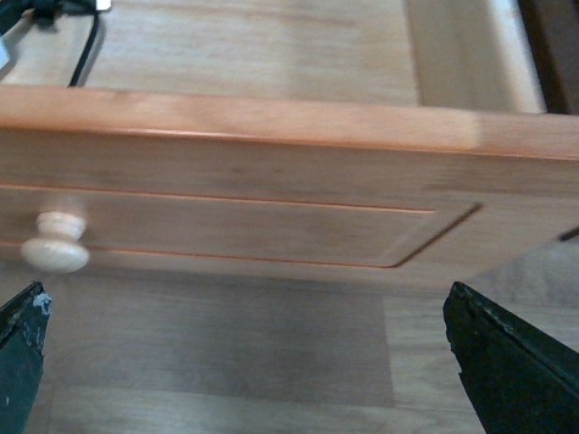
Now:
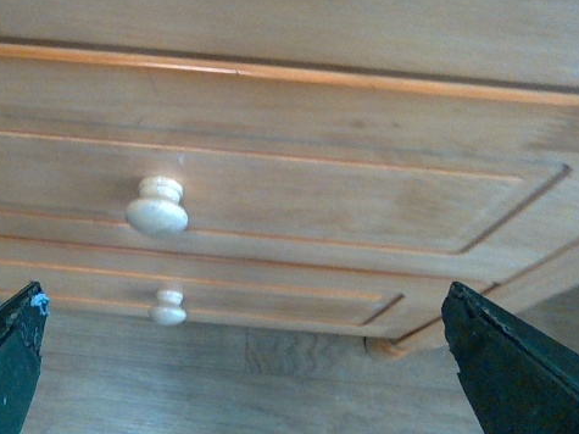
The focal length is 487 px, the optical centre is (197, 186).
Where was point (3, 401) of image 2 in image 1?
on the gripper
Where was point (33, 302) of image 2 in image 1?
on the gripper
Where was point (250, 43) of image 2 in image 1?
out of view
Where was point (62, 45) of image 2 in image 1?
out of view
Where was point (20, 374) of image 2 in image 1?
on the gripper
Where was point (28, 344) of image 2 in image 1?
on the gripper
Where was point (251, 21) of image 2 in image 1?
out of view
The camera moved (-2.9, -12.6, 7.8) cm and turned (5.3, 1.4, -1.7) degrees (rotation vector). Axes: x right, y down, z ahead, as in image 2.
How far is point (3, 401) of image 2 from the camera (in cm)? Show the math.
Match in image 1: it moves with the camera, so can't triangulate
Depth ≈ 8.1 cm
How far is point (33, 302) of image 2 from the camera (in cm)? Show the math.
Match in image 1: it moves with the camera, so can't triangulate
Depth ≈ 9.2 cm
